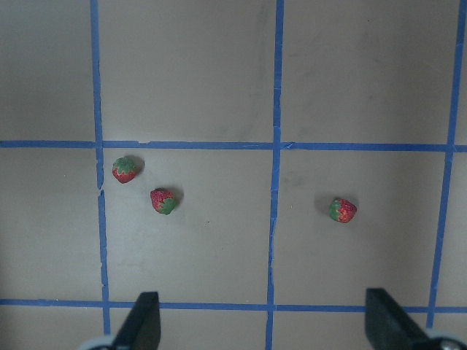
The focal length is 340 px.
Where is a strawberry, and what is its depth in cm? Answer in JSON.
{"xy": [124, 169], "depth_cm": 44.1}
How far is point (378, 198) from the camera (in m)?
0.471
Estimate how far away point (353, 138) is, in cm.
45.9
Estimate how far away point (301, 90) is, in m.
0.450
